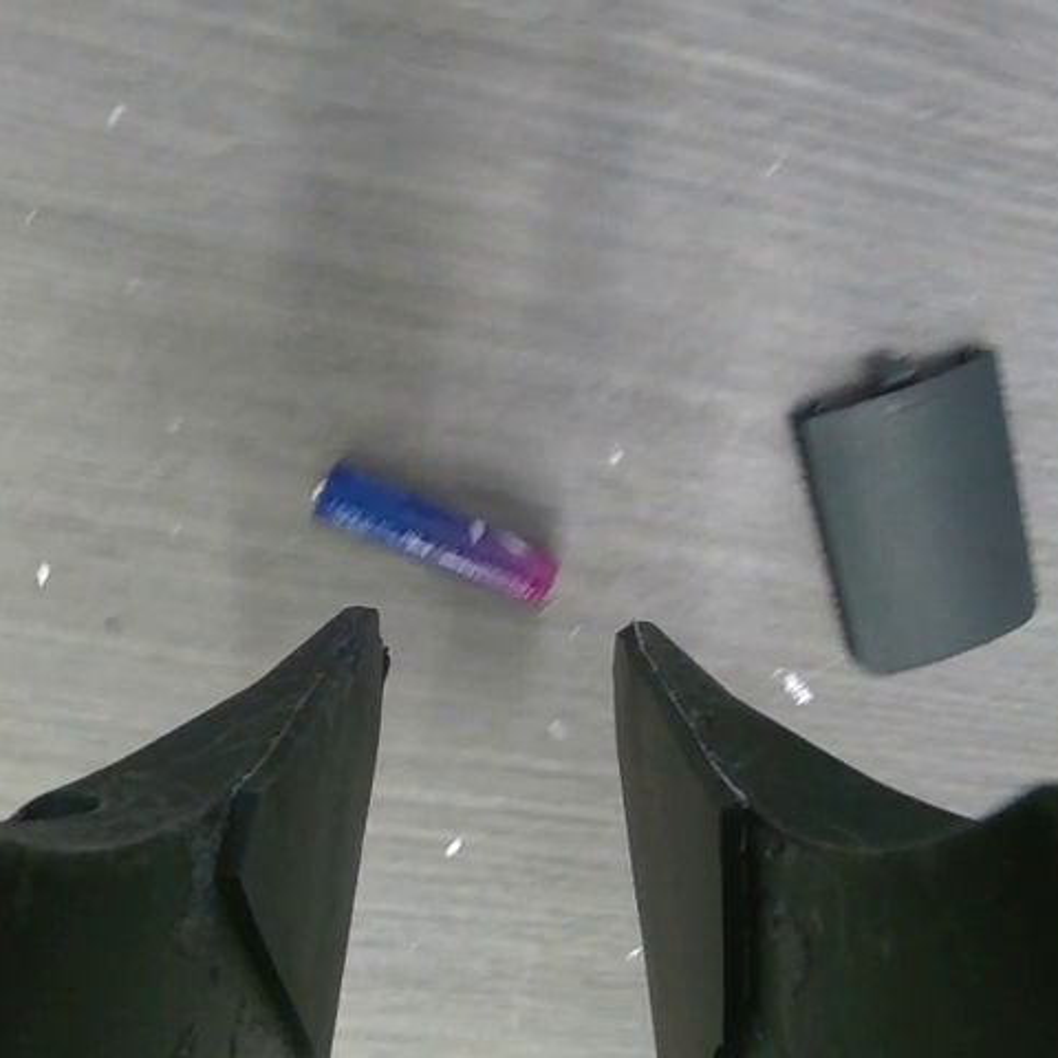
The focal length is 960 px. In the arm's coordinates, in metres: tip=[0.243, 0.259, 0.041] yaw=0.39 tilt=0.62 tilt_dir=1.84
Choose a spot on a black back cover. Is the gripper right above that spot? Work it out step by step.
Black back cover: at (915, 508)
Going straight down, the gripper lands at: (488, 597)
Gap right in the picture ~ 0.079 m
Gap up in the picture ~ 0.014 m
Picture right, in the arm's axes = (cos(yaw), sin(yaw)) = (cos(0.39), sin(0.39)) = (0.925, 0.380)
Picture up, in the arm's axes = (-sin(yaw), cos(yaw)) = (-0.380, 0.925)
Move = gap right * picture right + gap up * picture up = 0.079 * (0.925, 0.380) + 0.014 * (-0.380, 0.925) = (0.068, 0.043) m
Target = tip + move = (0.243, 0.259) + (0.068, 0.043) = (0.311, 0.302) m
Distance to move = sqrt(0.068**2 + 0.043**2) = 0.080 m
Lined up (within 0.02 m)? 0.080 >= 0.02, so no
